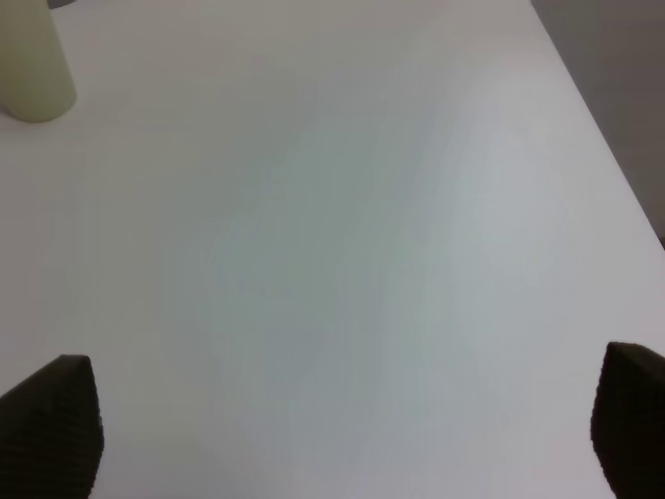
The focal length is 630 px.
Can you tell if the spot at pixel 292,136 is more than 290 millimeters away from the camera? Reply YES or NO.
YES
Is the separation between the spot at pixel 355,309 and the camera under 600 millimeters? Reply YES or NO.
YES
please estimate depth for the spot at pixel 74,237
Looks like 439 millimeters.
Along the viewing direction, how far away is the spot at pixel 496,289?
It's 429 millimeters away.
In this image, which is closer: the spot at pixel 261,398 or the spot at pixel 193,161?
I'd say the spot at pixel 261,398.
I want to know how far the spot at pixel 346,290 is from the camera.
Around 422 millimeters.
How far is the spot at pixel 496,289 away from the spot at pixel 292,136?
Roughly 206 millimeters in a straight line.
